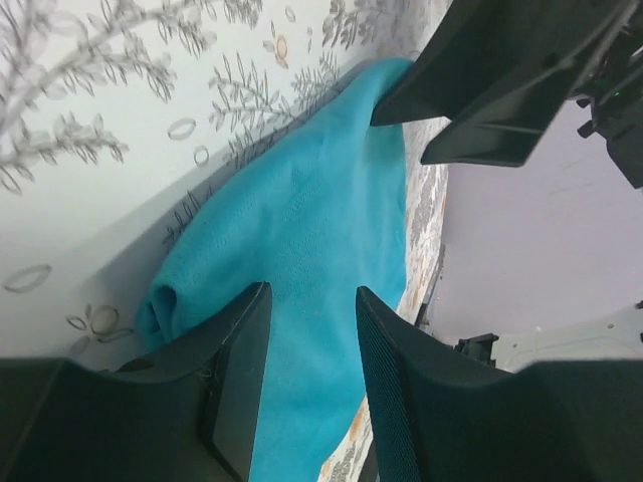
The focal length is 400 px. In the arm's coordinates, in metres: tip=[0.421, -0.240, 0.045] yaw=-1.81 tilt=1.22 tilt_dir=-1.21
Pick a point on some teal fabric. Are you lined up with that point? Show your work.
Teal fabric: pixel (306, 221)
Spot straight below the gripper: (247, 280)
Offset right in the picture ≈ 0.027 m
Offset up in the picture ≈ 0.019 m
Picture right, in the arm's axes = (cos(yaw), sin(yaw)) = (cos(-1.81), sin(-1.81)) = (-0.237, -0.972)
Picture up, in the arm's axes = (-sin(yaw), cos(yaw)) = (0.972, -0.237)
Move = offset right × picture right + offset up × picture up = 0.027 × (-0.237, -0.972) + 0.019 × (0.972, -0.237) = (0.012, -0.031) m
Target = tip + move = (0.421, -0.240) + (0.012, -0.031) = (0.433, -0.271) m
Length of the move = √(0.012² + (-0.031)²) = 0.033 m
Lined up (within 0.02 m)? 0.033 ≥ 0.02, so no
